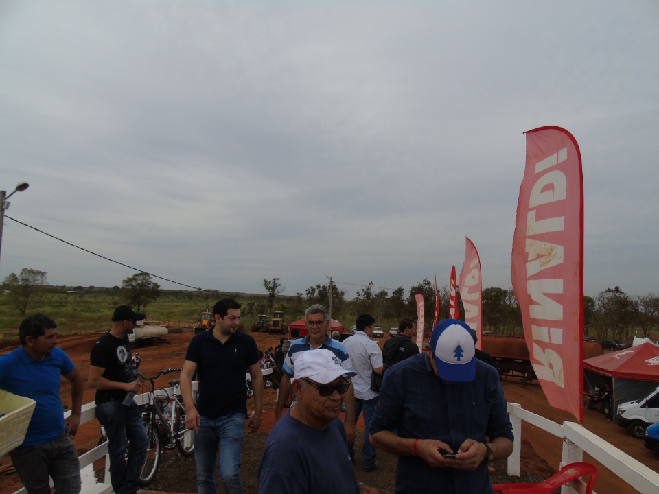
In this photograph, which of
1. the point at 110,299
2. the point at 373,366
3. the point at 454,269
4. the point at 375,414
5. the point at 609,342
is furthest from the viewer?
the point at 110,299

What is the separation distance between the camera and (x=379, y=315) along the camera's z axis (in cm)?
5641

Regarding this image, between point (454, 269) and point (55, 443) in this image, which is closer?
point (55, 443)

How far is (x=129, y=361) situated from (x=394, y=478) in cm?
327

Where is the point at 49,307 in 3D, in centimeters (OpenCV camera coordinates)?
(-3199, 693, 4884)

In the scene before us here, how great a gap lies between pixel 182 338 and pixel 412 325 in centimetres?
3065

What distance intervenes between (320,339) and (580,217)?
95.2 inches

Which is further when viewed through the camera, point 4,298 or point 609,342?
point 4,298

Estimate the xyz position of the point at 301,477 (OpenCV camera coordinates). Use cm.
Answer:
(-11, 86, 159)

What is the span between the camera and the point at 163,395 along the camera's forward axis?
5.86 meters

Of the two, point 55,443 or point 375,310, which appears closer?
point 55,443

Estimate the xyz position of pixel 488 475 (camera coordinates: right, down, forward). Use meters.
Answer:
(0.81, 1.17, 2.19)

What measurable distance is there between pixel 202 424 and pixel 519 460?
378cm

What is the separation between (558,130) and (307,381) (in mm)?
3030

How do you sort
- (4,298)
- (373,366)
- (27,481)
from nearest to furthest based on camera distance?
(27,481) < (373,366) < (4,298)

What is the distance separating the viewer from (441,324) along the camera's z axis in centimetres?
223

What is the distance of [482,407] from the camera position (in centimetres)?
219

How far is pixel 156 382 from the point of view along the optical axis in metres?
16.3

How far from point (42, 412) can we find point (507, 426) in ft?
10.5

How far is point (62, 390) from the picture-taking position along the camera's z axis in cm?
1611

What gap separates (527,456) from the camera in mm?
8016

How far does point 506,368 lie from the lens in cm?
2014

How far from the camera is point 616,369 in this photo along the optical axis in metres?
13.2
